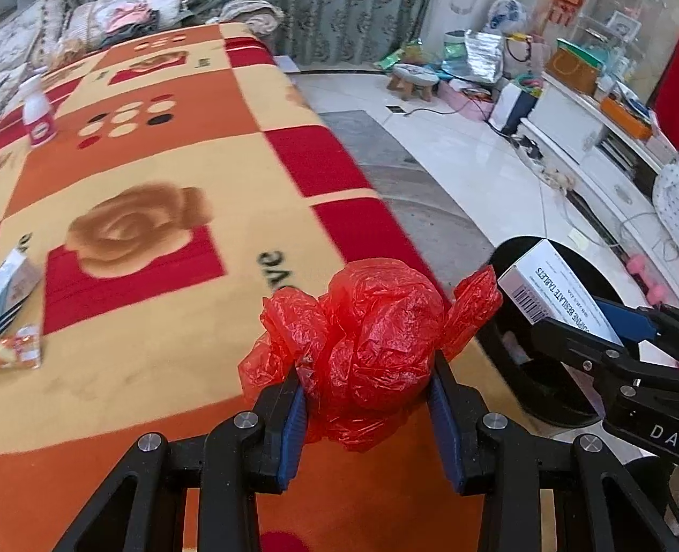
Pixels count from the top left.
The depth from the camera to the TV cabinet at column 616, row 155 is 102.3 cm.
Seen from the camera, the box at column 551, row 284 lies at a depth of 14.1 cm.
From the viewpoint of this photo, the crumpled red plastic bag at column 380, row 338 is 9.2 cm away.
